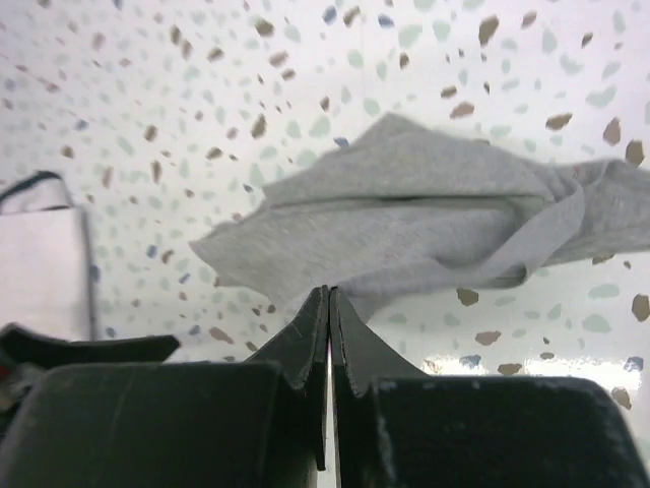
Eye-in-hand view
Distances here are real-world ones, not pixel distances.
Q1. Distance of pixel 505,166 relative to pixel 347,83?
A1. 16.6 cm

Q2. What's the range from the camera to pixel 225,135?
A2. 42.2 cm

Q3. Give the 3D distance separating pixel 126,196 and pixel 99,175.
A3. 5.1 cm

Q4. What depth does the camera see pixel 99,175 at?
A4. 47.8 cm

